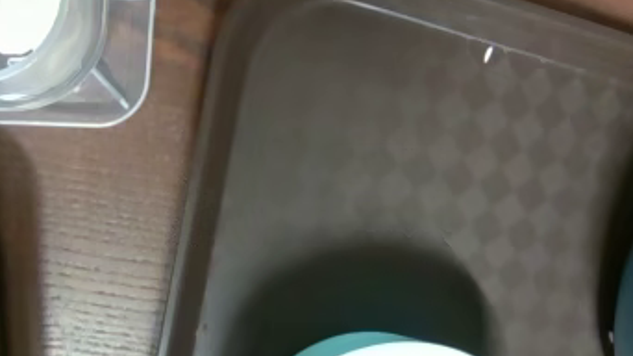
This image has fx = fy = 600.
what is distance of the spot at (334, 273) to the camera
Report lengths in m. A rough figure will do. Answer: 0.24 metres.
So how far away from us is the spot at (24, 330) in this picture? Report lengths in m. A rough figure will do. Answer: 0.22 metres.
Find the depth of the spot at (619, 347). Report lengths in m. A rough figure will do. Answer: 0.25 metres.
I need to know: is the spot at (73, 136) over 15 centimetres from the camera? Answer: Yep.
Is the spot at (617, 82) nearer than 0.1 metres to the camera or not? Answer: Nope.
